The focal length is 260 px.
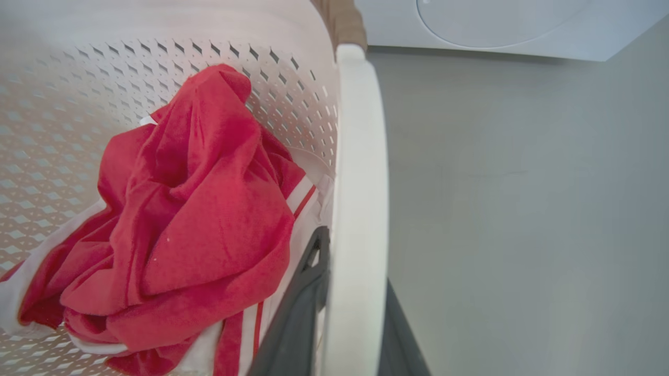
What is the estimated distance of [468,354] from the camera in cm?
19.3

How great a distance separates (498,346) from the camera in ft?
0.62

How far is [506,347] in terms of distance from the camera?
189 millimetres

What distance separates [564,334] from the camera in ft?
0.60

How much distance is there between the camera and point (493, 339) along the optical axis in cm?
19.0

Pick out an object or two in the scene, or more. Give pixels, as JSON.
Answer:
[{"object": "laundry basket", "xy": [52, 105]}]

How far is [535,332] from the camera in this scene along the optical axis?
0.19m

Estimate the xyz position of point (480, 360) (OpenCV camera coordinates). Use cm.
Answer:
(11.3, 13.3, 19.1)

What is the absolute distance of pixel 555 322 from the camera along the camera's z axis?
0.18 metres

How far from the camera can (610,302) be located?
17.8 cm
